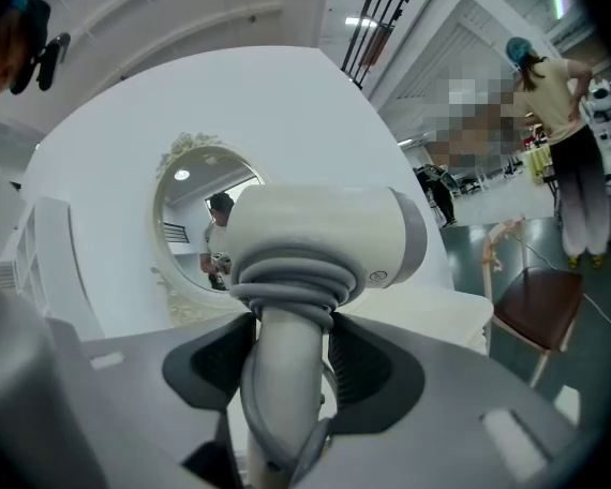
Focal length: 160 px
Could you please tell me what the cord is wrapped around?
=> The cord is wrapped around the handle of the hair dryer.
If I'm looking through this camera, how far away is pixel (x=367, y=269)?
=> 0.090 metres
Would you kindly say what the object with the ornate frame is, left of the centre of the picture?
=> It is a mirror.
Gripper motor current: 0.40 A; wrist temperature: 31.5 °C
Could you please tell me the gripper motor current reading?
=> 0.40 A
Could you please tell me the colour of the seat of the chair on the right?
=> The seat of the chair is brown.
